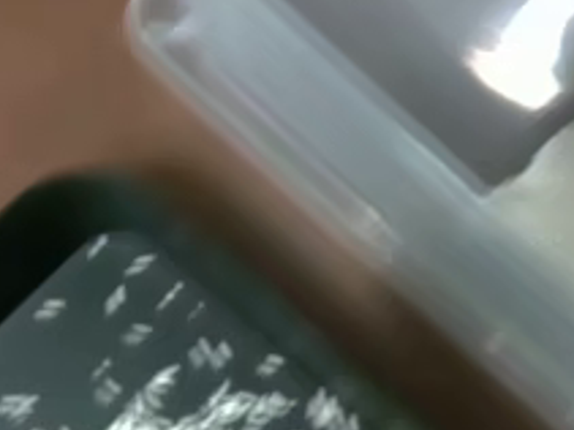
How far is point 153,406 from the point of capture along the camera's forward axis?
0.293 metres

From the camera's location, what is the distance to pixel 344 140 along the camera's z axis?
0.900ft

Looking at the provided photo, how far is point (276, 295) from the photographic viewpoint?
0.301 m

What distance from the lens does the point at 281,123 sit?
313 millimetres

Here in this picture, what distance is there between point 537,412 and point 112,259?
0.151m

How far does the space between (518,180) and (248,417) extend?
118 millimetres

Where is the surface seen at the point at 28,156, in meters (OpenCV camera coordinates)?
(-0.082, -0.018, 0.317)

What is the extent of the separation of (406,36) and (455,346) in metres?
0.114

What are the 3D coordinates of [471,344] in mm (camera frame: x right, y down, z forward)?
(64, 45, 300)

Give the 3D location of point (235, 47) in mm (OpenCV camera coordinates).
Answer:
(-14, -51, 287)

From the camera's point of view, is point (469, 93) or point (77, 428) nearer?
point (77, 428)

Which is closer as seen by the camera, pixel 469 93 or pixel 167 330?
pixel 167 330

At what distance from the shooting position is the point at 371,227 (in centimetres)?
30.9

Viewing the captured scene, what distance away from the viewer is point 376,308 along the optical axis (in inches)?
11.95

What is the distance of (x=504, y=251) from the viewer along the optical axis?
20.8cm

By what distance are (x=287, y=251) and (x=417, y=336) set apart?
5.3 cm

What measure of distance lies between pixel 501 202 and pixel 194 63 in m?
0.115

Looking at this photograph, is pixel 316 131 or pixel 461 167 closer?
pixel 316 131

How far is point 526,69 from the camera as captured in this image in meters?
0.325

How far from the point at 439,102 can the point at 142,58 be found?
0.337 feet

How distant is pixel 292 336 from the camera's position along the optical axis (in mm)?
296
